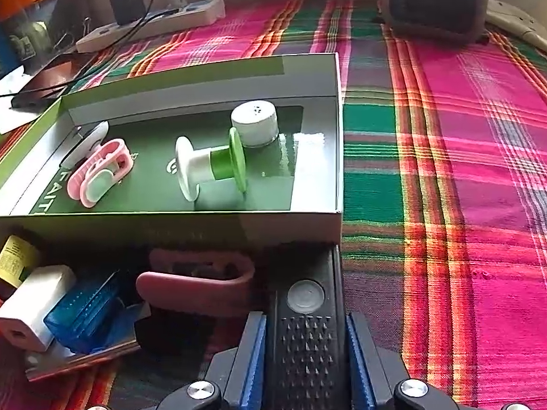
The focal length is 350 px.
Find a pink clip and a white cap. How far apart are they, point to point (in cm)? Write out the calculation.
Pink clip: pixel (110, 162), depth ≈ 18.8 cm
White cap: pixel (255, 124), depth ≈ 19.0 cm
Gap in the image plane ≈ 9.2 cm
Depth gap = 19.0 − 18.8 = 0.2 cm
Straight-line distance = √(gap in the image plane² + depth gap²) = √(9.2² + 0.2²) = 9.2 cm
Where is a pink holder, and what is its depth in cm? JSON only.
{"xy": [205, 296], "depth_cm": 12.6}
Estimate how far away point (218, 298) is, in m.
0.126
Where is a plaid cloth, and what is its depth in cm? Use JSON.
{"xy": [514, 250], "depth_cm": 14.4}
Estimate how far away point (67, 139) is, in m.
0.246
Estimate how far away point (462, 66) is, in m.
0.274
